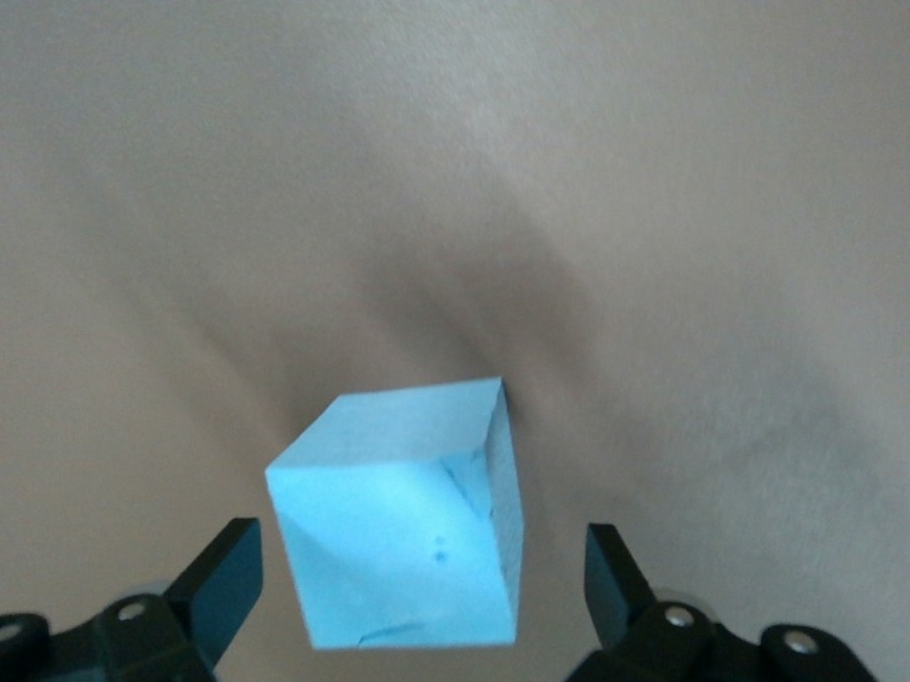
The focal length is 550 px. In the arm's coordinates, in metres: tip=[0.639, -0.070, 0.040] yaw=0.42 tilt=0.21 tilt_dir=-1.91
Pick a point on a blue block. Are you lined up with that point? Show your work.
Blue block: at (395, 500)
Going straight down, the gripper lands at: (424, 555)
Error right in the picture ≈ -0.003 m
Error up in the picture ≈ 0.027 m
Picture right, in the arm's axes = (cos(yaw), sin(yaw)) = (cos(0.42), sin(0.42)) = (0.913, 0.408)
Picture up, in the arm's axes = (-sin(yaw), cos(yaw)) = (-0.408, 0.913)
Move = error right · picture right + error up · picture up = -0.003 · (0.913, 0.408) + 0.027 · (-0.408, 0.913) = (-0.014, 0.023) m
Target = tip + move = (0.639, -0.070) + (-0.014, 0.023) = (0.625, -0.047) m
Distance to move = √((-0.014)² + 0.023²) = 0.027 m
Lined up (within 0.02 m)? 0.027 ≥ 0.02, so no
